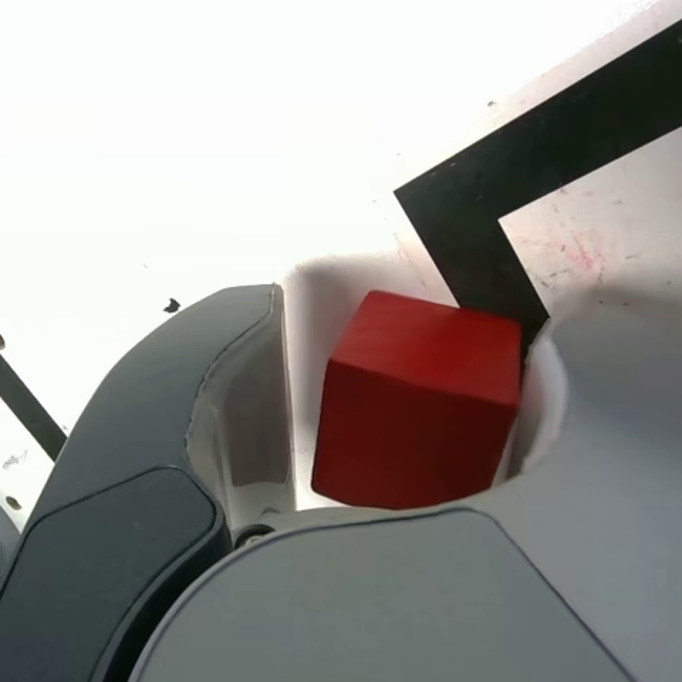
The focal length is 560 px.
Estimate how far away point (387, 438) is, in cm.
11.8
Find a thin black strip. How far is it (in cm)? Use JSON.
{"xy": [12, 385], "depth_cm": 23.3}
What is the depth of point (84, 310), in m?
0.197
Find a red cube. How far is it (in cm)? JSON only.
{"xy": [418, 402], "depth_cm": 11.3}
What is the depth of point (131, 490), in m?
0.073
